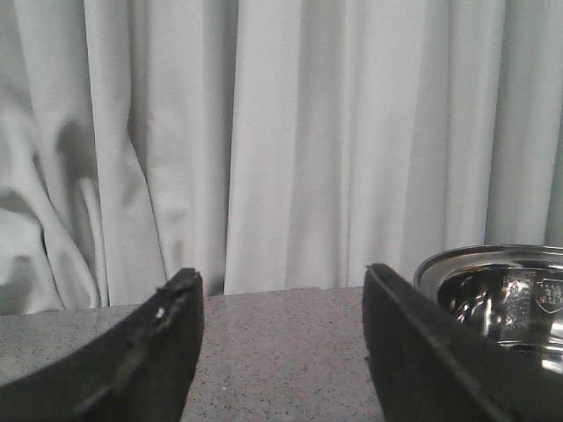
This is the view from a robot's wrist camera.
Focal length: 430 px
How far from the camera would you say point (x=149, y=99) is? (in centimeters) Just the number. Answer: 55.3
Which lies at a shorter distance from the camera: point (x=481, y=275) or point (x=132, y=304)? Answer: point (x=481, y=275)
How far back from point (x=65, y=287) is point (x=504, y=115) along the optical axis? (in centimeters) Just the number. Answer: 12.1
